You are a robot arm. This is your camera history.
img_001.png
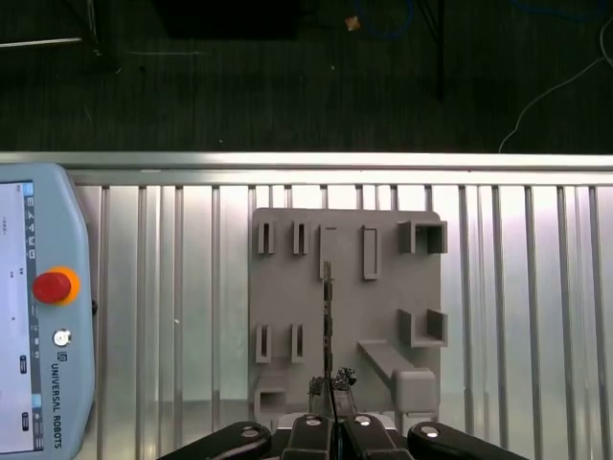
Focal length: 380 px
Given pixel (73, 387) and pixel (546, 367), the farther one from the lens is pixel (546, 367).
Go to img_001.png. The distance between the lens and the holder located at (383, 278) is 413 mm.
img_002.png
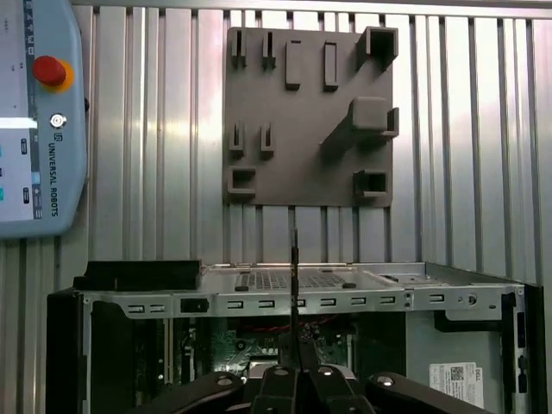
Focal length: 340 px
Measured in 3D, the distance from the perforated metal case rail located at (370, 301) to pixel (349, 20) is 367 mm.
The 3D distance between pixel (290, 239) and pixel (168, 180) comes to 162 mm.
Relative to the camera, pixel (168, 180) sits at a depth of 410 mm.
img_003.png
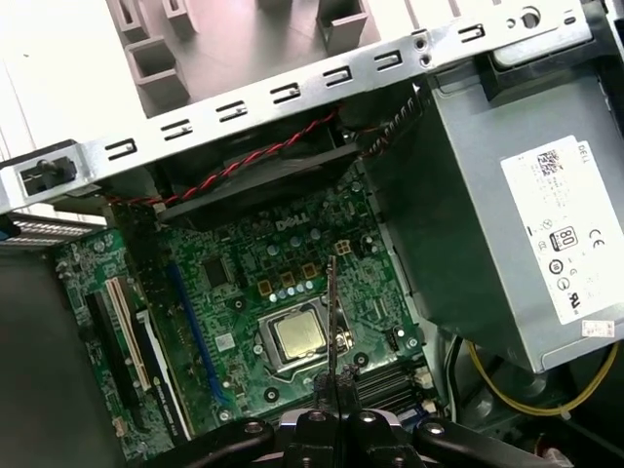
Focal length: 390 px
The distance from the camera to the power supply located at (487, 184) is 171 mm.
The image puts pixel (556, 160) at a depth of 173 mm.
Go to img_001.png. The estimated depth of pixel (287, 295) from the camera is 408 mm.
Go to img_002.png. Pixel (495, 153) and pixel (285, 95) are 280 mm apart.
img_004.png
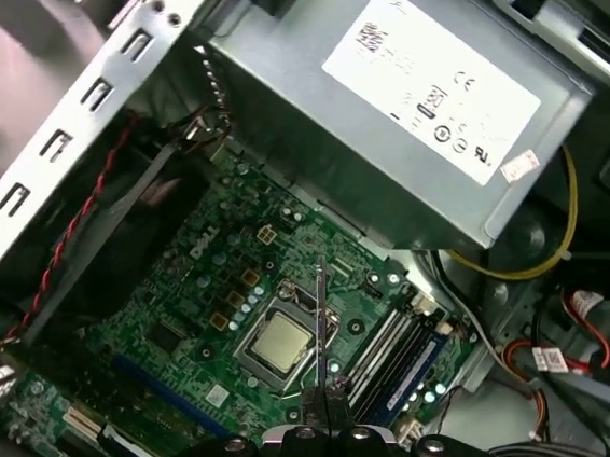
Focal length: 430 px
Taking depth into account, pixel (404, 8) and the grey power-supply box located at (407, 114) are 43 mm apart.
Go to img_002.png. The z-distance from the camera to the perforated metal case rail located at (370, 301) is 247 mm.
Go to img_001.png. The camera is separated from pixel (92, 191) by 405 mm.
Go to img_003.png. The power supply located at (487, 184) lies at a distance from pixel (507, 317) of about 61 mm.
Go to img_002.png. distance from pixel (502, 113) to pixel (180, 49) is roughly 418 mm
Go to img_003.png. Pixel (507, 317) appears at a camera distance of 175 mm.
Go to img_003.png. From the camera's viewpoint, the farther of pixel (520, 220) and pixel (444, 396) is pixel (444, 396).
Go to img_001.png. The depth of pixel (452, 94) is 1286 mm.
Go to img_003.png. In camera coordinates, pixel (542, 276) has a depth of 171 mm.
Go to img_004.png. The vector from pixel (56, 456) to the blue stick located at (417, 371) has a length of 252 mm.
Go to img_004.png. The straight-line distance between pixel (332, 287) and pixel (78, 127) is 202 mm.
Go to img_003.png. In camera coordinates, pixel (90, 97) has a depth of 315 mm.
